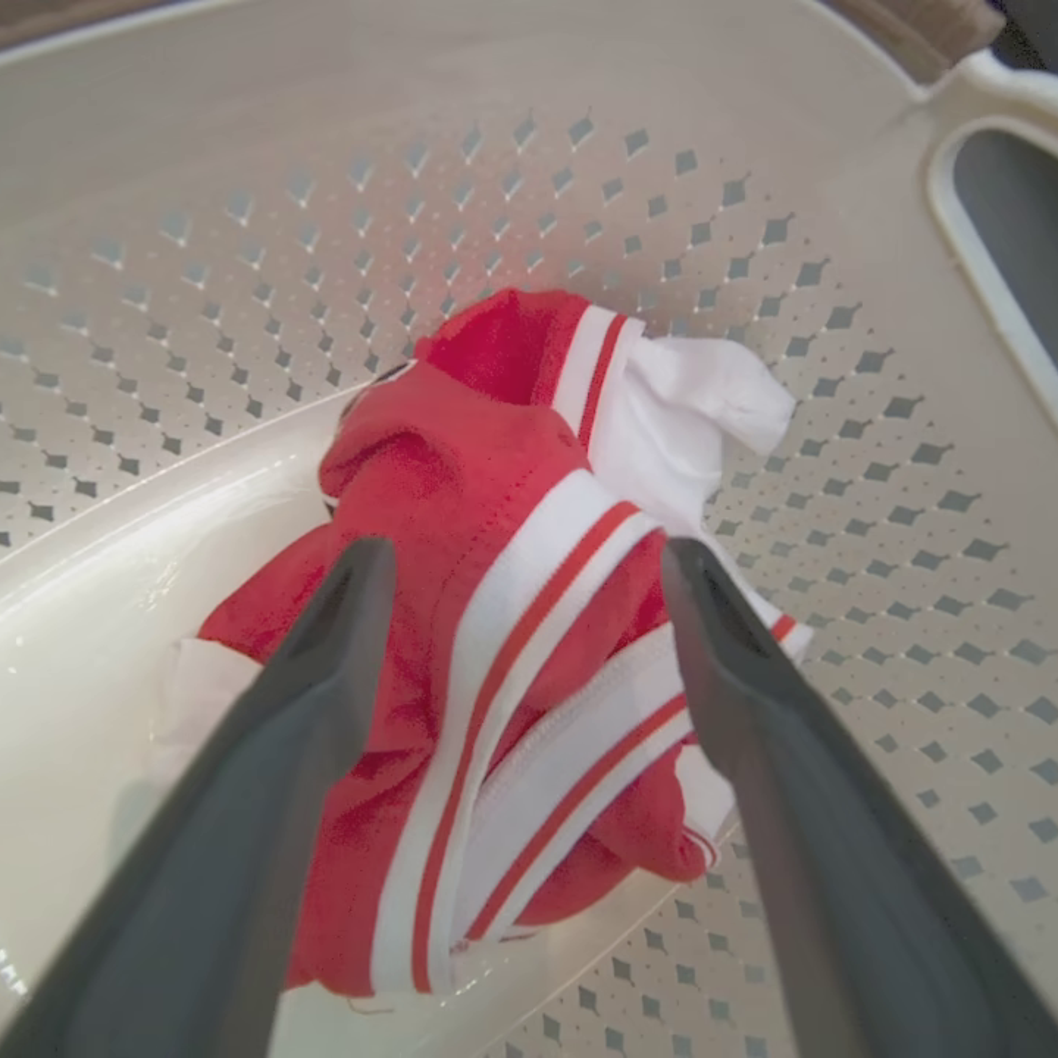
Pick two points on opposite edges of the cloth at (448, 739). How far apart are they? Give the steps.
Real size ~ 15.6 cm
Endpoints: (412, 989), (515, 292)
Size in the image = sqrt((515 - 412)**2 + (989 - 292)**2) = 705 px
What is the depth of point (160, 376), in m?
0.176
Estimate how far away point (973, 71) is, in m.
0.117
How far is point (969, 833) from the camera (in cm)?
15.9
